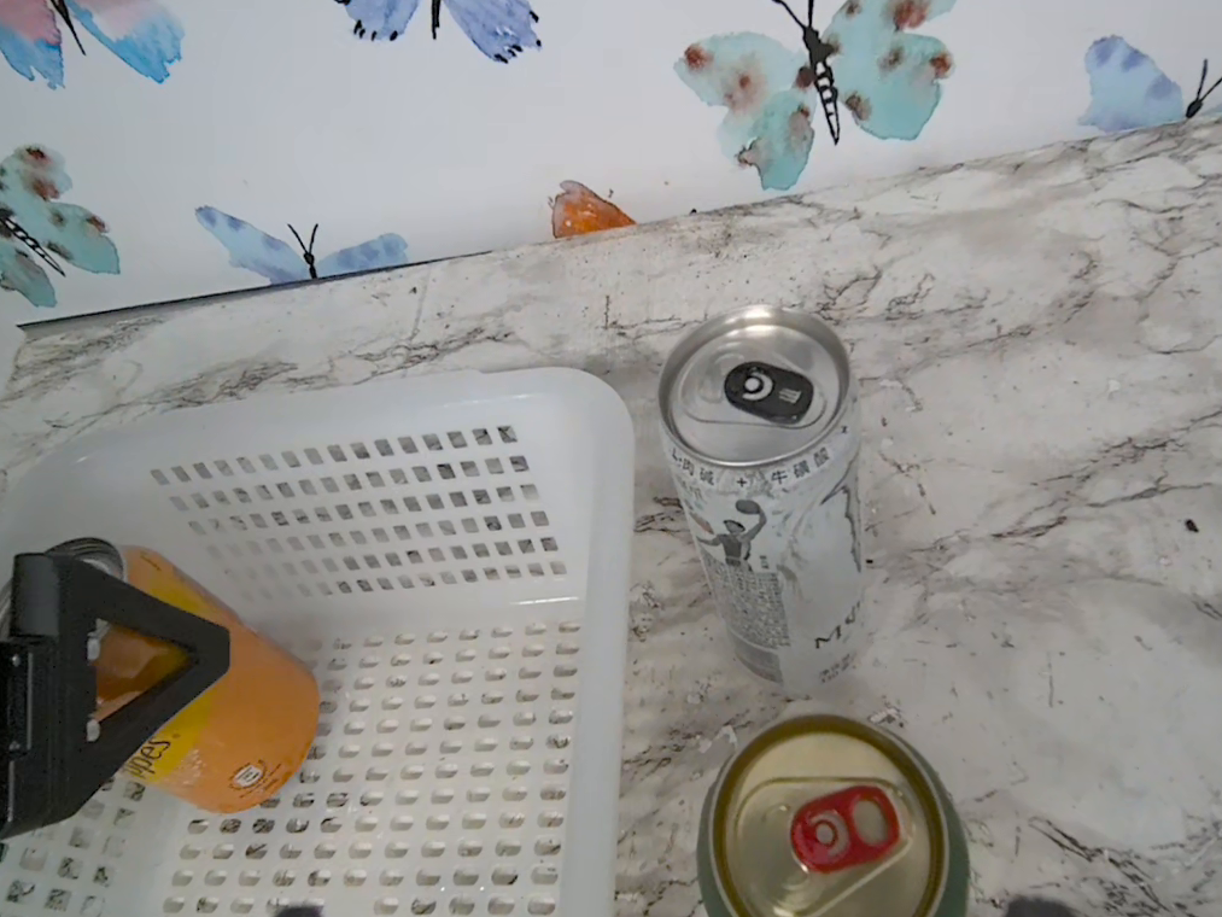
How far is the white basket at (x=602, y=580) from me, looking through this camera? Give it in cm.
about 24.5cm
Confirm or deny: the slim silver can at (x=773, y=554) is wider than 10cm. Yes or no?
no
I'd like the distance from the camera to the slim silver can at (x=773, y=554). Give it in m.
about 0.236m
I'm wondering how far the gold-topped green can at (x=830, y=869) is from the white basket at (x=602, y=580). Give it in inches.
about 3.9in
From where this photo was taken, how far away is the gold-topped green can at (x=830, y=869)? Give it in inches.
about 7.2in
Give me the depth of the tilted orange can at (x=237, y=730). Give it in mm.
about 299mm
